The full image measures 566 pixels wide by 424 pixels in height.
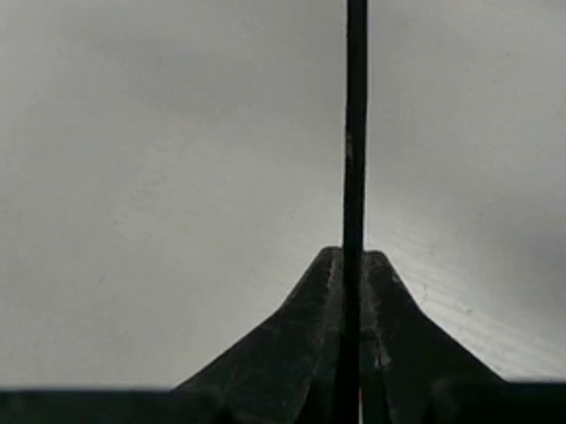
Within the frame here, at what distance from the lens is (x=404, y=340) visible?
0.313 feet

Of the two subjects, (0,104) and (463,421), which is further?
(0,104)

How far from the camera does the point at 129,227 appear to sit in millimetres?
358

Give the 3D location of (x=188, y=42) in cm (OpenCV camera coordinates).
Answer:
(-4.6, -8.4, 38.0)

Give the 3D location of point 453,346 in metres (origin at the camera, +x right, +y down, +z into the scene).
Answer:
(0.021, 0.016, 0.094)

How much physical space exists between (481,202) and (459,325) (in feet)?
0.172

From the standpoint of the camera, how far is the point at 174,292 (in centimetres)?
34.4

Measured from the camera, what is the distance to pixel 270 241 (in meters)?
0.339

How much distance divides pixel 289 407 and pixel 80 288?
0.295 m

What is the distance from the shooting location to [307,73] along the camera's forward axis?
35.9 centimetres

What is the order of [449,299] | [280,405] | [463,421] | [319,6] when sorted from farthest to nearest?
[319,6]
[449,299]
[280,405]
[463,421]

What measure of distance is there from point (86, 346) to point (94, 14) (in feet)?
0.553

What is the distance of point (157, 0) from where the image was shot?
15.44 inches

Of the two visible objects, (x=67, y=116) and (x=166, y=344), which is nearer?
(x=166, y=344)

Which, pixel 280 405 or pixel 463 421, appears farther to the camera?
pixel 280 405

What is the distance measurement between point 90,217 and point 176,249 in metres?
0.046

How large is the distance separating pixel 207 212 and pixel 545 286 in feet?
0.491

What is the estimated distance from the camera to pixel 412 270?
0.320m

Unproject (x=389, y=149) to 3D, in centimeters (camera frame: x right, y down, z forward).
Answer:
(4.7, -2.8, 33.8)

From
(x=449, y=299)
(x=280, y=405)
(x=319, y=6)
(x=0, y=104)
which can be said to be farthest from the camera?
(x=0, y=104)

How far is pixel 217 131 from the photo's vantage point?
362 millimetres

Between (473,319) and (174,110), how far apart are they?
0.169 meters

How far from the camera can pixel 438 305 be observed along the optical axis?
313 mm
